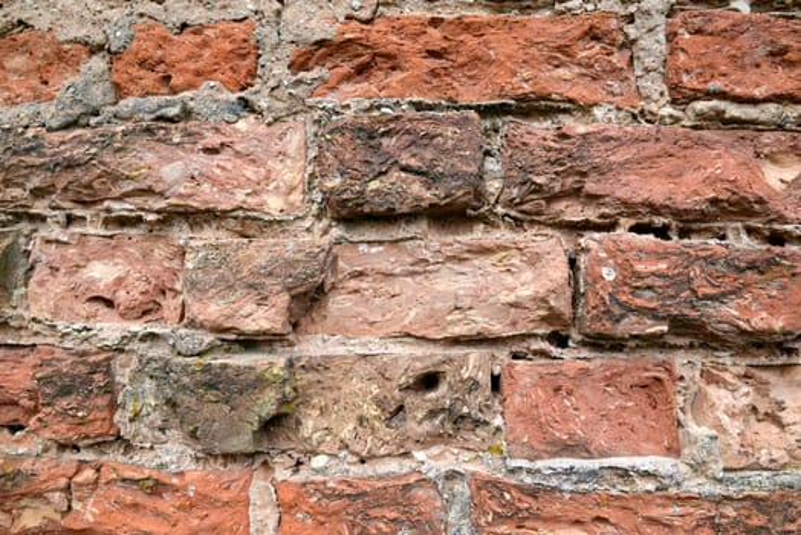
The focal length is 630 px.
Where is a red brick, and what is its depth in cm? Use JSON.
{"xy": [477, 60], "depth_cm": 41.9}
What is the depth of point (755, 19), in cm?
42.1
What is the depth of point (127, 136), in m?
0.429
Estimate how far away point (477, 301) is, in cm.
40.9
